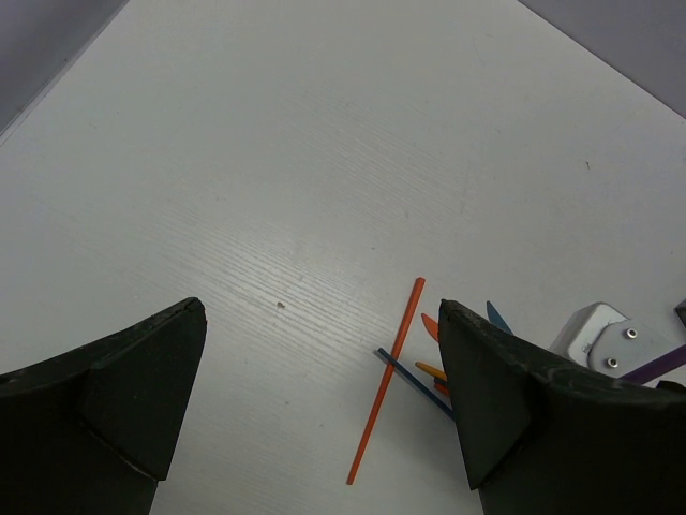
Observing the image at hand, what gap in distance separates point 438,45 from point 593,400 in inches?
19.93

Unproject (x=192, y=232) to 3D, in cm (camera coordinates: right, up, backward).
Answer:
(-11.9, 2.4, -35.2)

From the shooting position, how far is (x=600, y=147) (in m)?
0.52

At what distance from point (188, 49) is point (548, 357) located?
0.42m

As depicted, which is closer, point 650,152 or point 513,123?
point 513,123

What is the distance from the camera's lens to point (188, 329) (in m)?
0.13

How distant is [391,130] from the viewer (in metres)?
0.43

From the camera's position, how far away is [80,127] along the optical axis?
1.138ft

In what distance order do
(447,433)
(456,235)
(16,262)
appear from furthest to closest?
1. (456,235)
2. (447,433)
3. (16,262)

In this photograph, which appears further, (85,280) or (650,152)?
(650,152)

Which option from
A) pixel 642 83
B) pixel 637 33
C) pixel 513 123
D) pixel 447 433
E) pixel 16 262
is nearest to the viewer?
pixel 16 262

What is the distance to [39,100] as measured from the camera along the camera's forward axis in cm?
34.3

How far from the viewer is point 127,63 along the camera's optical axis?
0.37 meters

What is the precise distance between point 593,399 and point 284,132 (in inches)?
14.81

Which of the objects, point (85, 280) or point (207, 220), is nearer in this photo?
point (85, 280)

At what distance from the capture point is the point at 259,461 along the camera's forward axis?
0.32 metres

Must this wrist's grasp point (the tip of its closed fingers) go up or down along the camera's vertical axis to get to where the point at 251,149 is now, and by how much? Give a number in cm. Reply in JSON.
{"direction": "up", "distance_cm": 11.9}

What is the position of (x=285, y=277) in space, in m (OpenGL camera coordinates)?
(-0.042, -0.014, -0.365)

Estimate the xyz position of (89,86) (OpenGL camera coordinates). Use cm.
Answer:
(-21.0, 15.0, -35.7)

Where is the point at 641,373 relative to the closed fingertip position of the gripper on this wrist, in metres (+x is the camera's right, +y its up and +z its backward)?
(0.156, -0.038, -0.055)

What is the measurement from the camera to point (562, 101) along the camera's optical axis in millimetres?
517

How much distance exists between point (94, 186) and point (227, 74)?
160 mm

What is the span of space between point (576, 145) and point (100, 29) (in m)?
0.53

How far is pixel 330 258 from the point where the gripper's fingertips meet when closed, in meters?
0.23

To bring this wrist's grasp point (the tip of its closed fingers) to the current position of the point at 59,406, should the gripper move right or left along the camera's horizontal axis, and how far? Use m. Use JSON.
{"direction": "left", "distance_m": 0.043}

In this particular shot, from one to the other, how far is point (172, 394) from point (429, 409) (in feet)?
0.98

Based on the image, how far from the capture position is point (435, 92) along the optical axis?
463 millimetres
